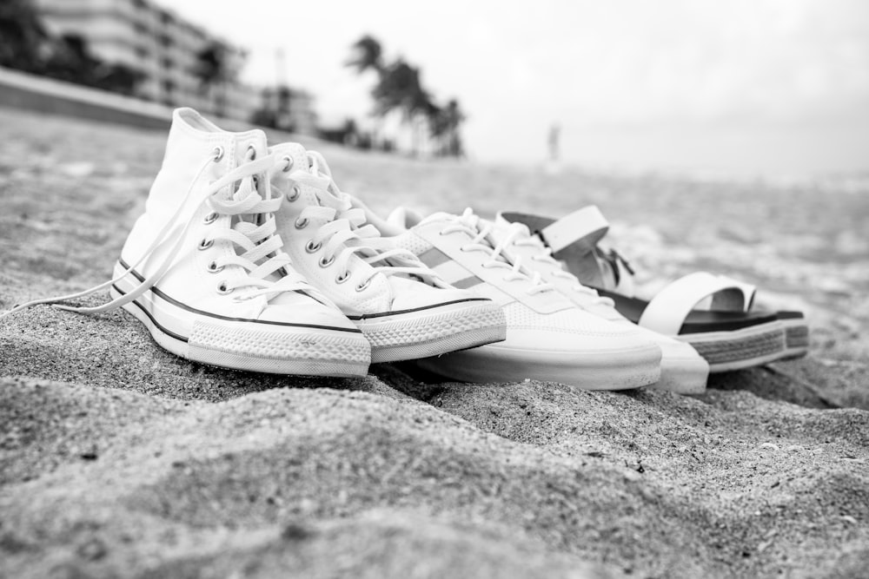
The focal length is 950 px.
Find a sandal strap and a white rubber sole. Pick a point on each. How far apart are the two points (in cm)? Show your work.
Sandal strap: at (688, 299), depth ≈ 88.1 cm
White rubber sole: at (248, 341), depth ≈ 64.9 cm
Gap across the image ≈ 36.5 cm
Depth gap = 88.1 - 64.9 = 23.2 cm
Straight-line distance = sqrt(gap across the image^2 + depth gap^2) = sqrt(36.5^2 + 23.2^2) = 43.2 cm
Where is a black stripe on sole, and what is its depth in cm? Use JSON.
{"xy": [227, 317], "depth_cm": 66.6}
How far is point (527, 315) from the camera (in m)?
0.770
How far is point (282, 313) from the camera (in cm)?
65.7
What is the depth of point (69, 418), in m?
0.564
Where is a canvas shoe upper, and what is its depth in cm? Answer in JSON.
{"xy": [526, 311], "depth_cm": 77.4}
